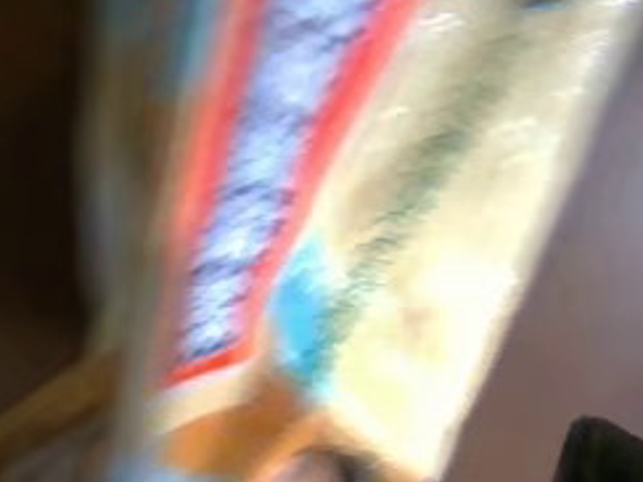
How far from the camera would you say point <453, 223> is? 207 millimeters
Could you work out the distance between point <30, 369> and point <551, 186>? 132 millimeters
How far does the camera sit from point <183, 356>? 155 millimeters
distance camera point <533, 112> 209 millimeters
